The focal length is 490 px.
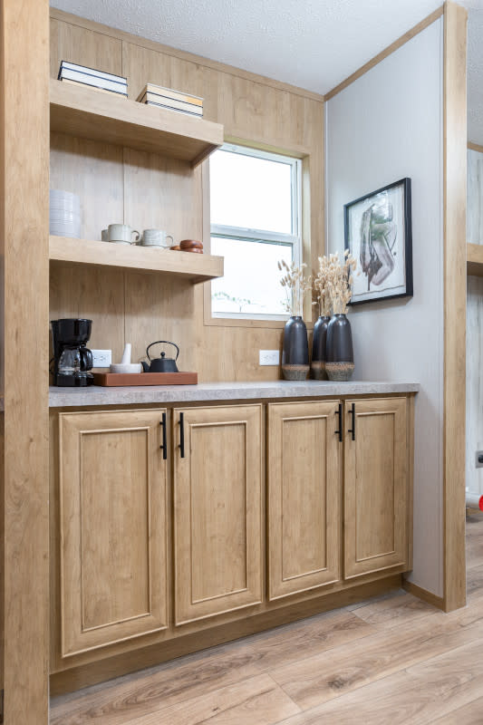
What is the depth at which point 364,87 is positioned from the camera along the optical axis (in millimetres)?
2613

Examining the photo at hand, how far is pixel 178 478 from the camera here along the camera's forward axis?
1.76m

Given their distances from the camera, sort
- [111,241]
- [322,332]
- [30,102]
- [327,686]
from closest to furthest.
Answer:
[30,102] < [327,686] < [111,241] < [322,332]

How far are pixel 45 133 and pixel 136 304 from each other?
97 centimetres

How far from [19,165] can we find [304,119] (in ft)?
6.45

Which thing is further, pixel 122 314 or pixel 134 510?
pixel 122 314

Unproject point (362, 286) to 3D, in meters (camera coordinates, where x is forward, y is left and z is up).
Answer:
(2.64, -0.65, 0.41)

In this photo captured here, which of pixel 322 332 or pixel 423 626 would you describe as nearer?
pixel 423 626

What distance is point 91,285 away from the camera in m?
2.20

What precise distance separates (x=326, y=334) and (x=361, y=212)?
0.69 m

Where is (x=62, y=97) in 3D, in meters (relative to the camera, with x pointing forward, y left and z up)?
(1.85, 0.68, 1.01)

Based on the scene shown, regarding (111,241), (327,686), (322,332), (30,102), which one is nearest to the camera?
(30,102)

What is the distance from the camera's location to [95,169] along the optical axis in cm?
222

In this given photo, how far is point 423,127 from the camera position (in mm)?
2271

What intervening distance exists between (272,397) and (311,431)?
256 mm

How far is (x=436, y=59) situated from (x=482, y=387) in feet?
7.84

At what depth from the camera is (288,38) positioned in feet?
7.86

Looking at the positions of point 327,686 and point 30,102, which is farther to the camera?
point 327,686

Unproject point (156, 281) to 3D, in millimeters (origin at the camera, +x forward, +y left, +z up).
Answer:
(2344, 410, 390)

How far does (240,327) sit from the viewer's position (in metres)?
2.61

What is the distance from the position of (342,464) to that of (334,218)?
1.47 m

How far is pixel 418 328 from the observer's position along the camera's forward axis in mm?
2318

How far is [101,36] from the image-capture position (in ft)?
7.46
